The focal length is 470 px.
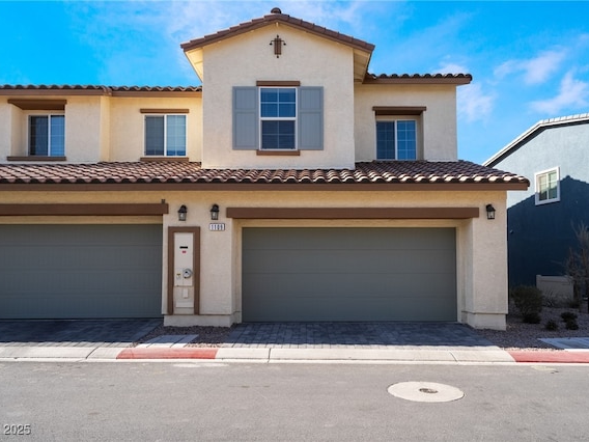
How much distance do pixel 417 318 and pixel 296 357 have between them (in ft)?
12.8

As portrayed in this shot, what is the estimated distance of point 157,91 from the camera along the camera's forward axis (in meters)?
13.1

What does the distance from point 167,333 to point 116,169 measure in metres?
4.35

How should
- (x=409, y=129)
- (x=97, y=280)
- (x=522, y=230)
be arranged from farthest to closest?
(x=522, y=230), (x=409, y=129), (x=97, y=280)

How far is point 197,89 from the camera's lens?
1298 cm

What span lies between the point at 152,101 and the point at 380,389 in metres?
10.4

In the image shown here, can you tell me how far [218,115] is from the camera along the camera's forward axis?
11619 mm

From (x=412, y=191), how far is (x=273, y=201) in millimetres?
3081

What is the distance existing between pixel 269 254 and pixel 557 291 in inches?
413

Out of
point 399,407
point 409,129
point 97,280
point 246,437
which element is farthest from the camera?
point 409,129

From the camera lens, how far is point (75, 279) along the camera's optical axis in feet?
36.7

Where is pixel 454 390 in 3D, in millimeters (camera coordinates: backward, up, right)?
(-6336, -2316, 2190)

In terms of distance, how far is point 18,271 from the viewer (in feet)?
36.8

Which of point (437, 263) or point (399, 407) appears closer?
point (399, 407)

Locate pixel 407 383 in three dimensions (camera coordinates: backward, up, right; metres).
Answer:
(-6.70, -2.34, 1.62)

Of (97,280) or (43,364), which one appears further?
(97,280)

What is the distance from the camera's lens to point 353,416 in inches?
210

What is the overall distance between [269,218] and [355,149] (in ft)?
13.0

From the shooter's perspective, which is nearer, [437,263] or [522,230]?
[437,263]

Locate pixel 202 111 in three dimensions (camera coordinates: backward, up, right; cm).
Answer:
(-1181, 276, -231)

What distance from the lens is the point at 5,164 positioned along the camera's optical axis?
509 inches

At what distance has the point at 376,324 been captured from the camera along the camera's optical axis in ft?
34.7

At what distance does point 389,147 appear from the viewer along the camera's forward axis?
13.5 metres
